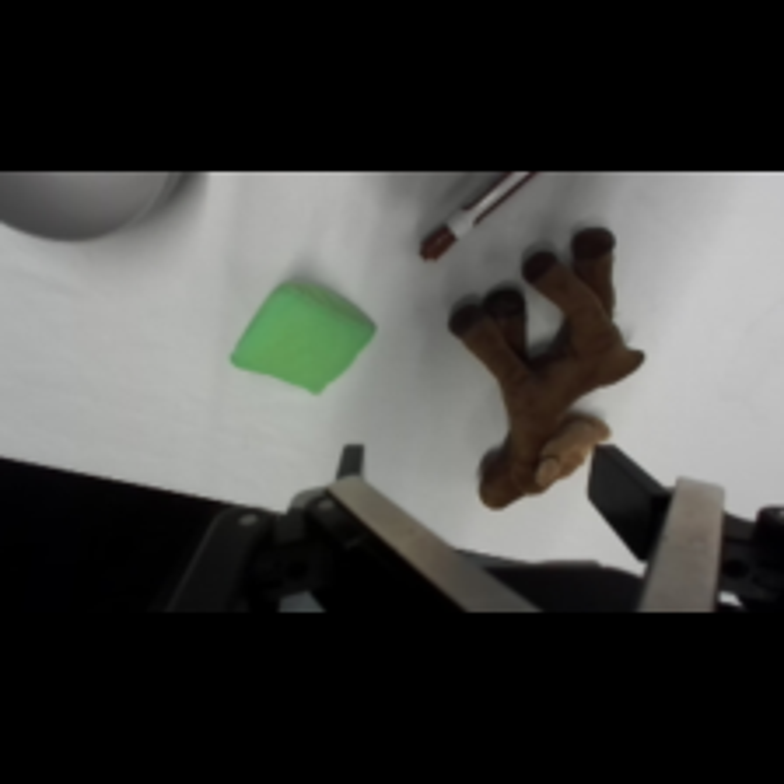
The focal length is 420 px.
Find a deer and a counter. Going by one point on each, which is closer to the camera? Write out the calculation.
Deer: at (547, 376), depth: about 33.8 cm
Counter: at (141, 351), depth: about 38.0 cm
Compare the depths: 33.8 < 38.0
Closer to the camera: deer
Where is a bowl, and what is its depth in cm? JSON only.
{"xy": [89, 201], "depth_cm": 32.0}
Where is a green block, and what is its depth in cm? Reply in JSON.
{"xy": [306, 337], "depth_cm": 32.7}
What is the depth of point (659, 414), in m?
0.40
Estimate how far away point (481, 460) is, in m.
0.42
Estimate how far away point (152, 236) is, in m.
0.34
